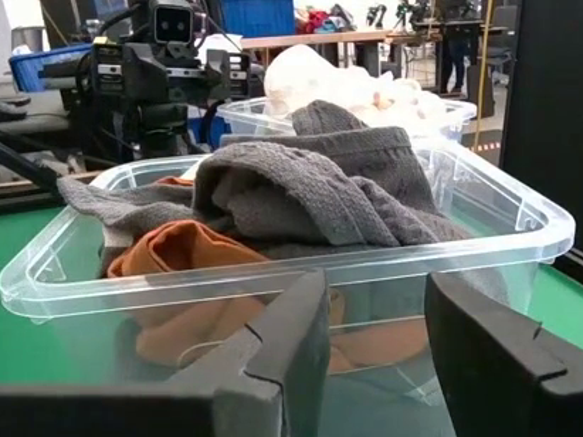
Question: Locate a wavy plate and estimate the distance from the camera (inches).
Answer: No wavy plate in view, so I can't say.

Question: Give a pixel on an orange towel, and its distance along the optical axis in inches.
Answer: (180, 256), 7.6 in

